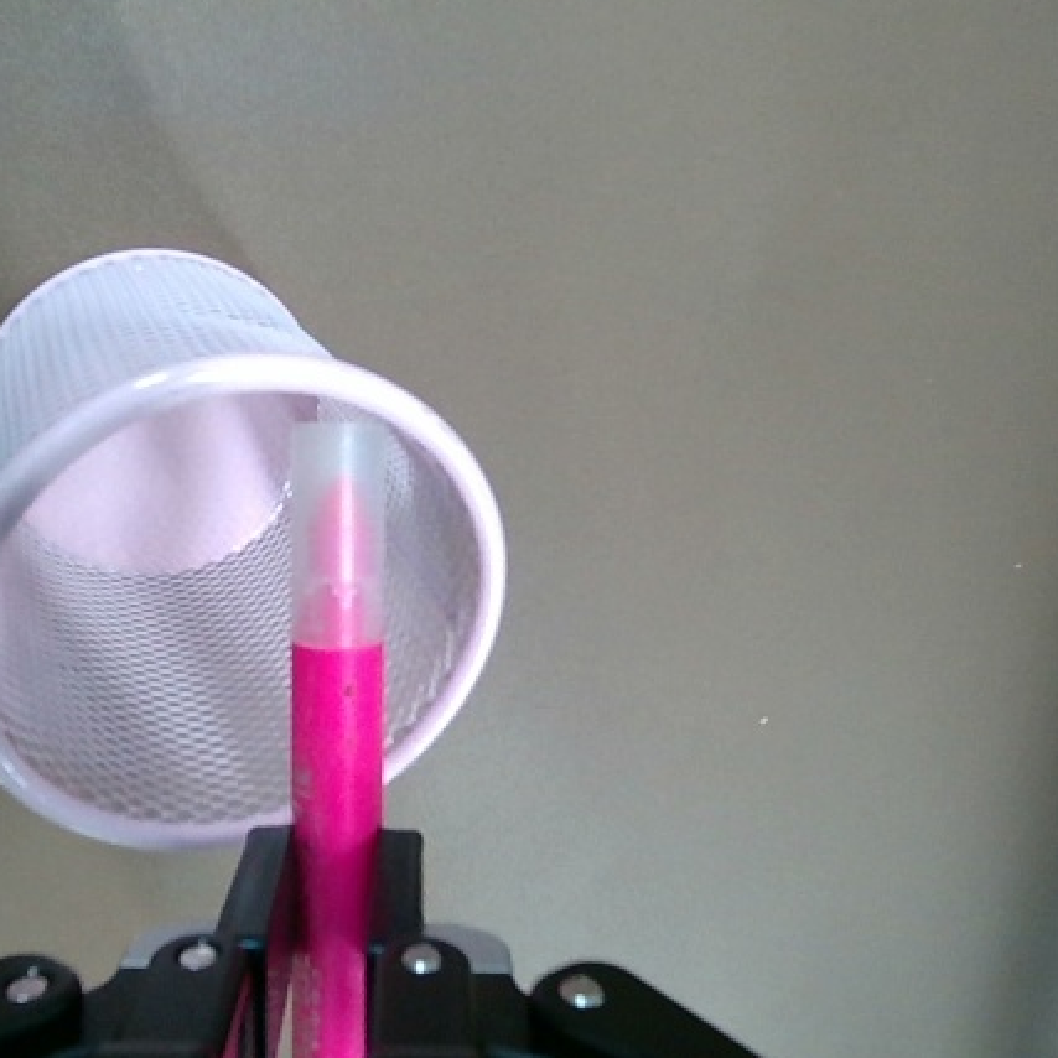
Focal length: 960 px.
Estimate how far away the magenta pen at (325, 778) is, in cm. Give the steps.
Physical span ≈ 1.3 cm
Edge pixels: (293, 778), (380, 778)
Apparent span = 380 - 293 = 87 px
Distance = focal length × physical span / apparent span = 960 × 1.3 / 87 = 14.3 cm
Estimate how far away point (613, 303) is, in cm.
26.8
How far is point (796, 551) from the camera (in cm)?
34.3
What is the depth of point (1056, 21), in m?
0.28
